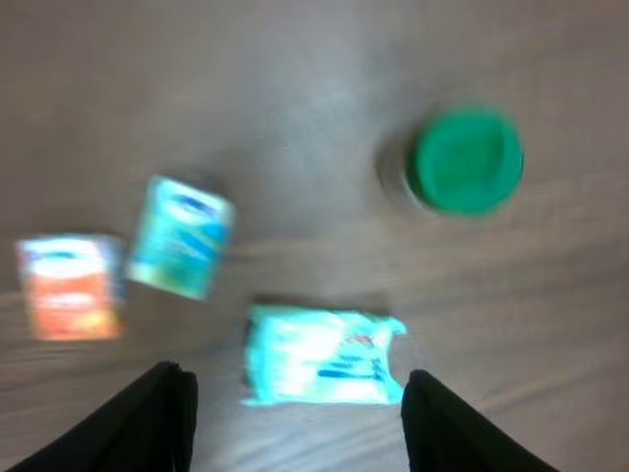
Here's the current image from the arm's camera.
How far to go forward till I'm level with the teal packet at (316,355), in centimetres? about 18.0 cm
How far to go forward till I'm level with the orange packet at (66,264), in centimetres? about 18.3 cm
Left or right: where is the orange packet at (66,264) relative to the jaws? left
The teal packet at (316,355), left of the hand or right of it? right
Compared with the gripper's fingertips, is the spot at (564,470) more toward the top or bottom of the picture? bottom
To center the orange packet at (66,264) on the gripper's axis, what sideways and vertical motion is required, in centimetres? left 15.9 cm, down 7.3 cm
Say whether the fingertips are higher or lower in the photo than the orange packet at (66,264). lower
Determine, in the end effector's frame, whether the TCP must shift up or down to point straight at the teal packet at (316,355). down
